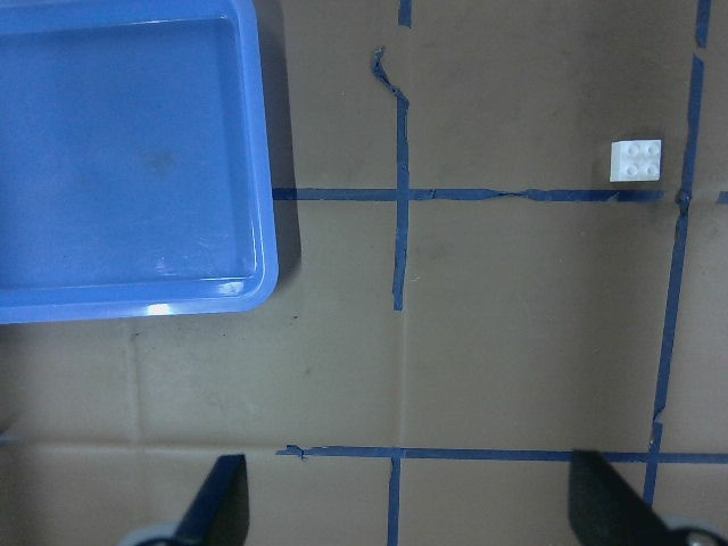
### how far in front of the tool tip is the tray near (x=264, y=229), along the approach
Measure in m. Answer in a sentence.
Along where the gripper points, the separation between its tips and the tray near (x=264, y=229) is 0.280 m.

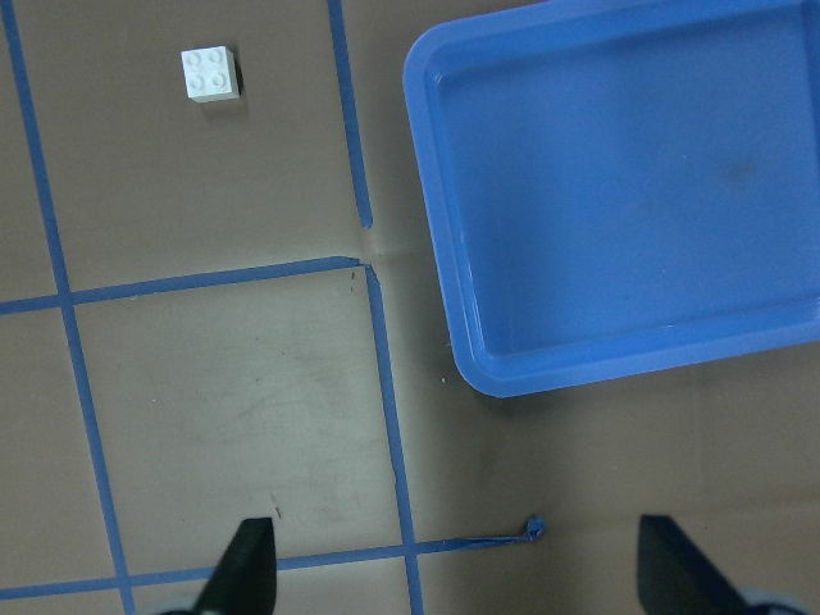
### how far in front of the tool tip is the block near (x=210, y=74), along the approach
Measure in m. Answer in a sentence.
Along where the gripper points, the separation between its tips and the block near (x=210, y=74) is 0.283 m.

